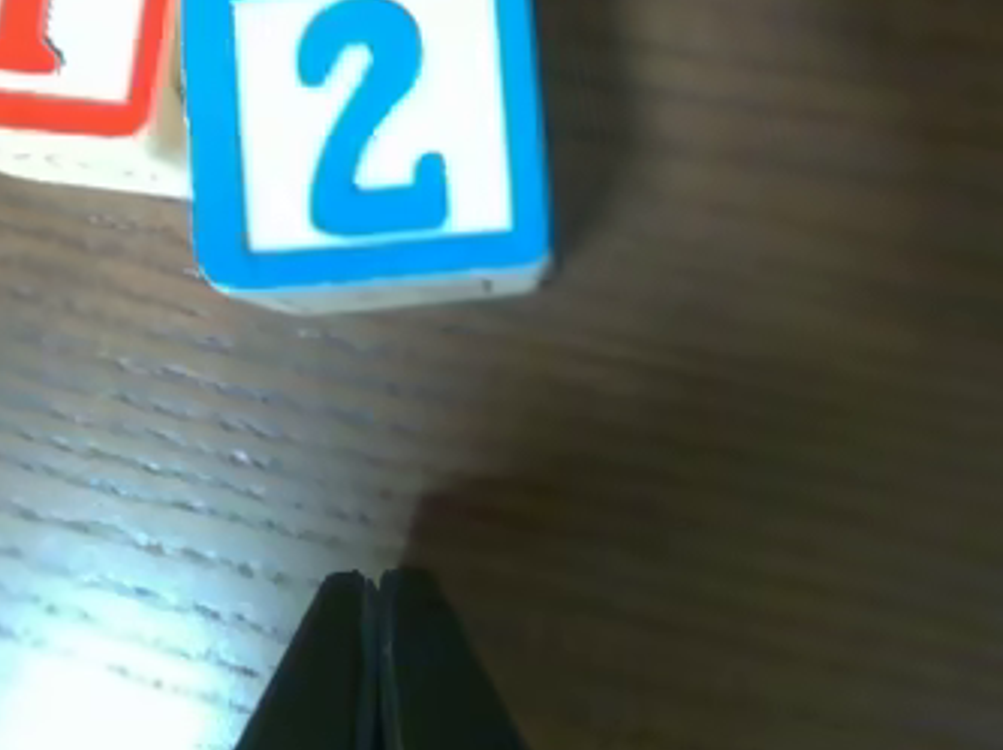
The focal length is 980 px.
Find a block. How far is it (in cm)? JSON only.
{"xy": [368, 161], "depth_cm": 8.1}
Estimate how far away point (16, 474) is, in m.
0.12
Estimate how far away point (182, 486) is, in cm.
11.2
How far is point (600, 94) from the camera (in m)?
0.11
